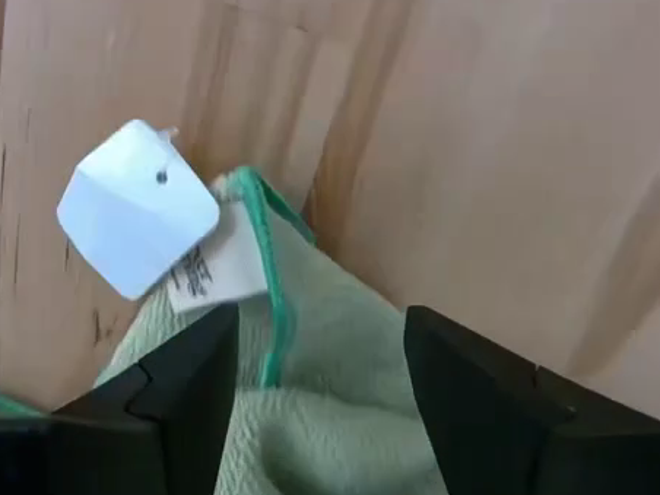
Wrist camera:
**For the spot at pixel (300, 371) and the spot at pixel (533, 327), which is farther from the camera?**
spot at pixel (533, 327)

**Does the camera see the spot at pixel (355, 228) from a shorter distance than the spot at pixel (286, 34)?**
no

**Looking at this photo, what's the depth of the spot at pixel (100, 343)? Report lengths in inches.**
5.7

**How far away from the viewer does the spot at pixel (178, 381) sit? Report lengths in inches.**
2.6

